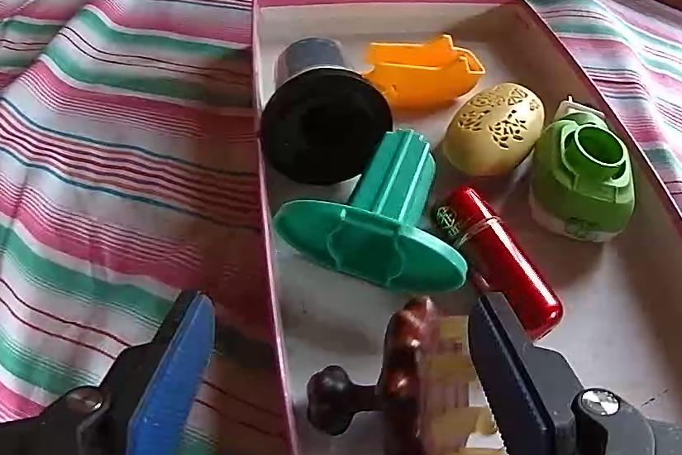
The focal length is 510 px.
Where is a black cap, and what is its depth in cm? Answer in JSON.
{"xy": [326, 125], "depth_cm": 22.5}
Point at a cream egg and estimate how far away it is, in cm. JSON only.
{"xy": [496, 117], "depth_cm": 24.1}
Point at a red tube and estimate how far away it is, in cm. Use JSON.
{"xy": [500, 261], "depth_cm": 19.2}
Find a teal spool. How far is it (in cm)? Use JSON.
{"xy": [376, 216], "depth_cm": 18.4}
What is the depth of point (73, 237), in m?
0.217
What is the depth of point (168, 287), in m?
0.202
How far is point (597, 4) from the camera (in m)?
0.392
